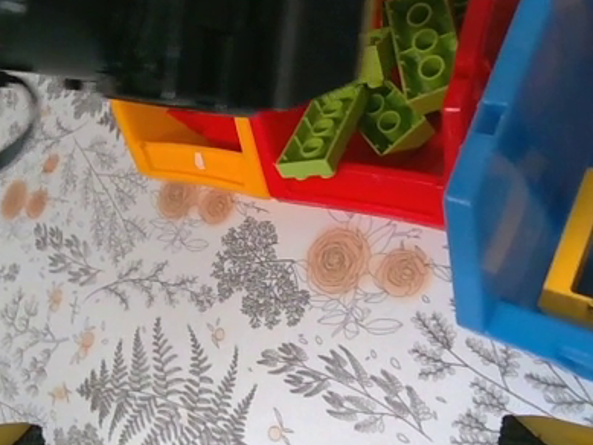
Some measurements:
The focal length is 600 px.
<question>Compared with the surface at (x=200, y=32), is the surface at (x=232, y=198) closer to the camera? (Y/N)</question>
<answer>N</answer>
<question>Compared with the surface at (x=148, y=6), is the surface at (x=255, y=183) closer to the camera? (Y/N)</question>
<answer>N</answer>
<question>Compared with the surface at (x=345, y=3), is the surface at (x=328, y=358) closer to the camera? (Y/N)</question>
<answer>N</answer>
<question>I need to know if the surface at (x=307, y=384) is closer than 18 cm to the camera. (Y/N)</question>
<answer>N</answer>
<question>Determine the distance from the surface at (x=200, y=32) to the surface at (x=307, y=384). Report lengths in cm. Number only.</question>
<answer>22.4</answer>
